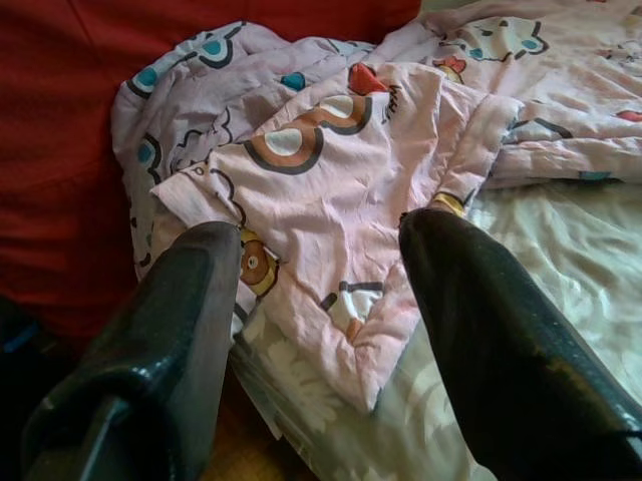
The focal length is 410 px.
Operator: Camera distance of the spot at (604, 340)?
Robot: The camera is 0.367 m from the spot at (604, 340).
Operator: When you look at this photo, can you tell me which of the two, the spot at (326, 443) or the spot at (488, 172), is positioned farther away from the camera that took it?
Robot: It would be the spot at (488, 172).
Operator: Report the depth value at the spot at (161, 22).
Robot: Estimated at 0.514 m.
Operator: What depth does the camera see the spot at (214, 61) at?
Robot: I'd say 0.543 m.
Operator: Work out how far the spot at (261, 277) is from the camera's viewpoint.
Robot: About 0.421 m.
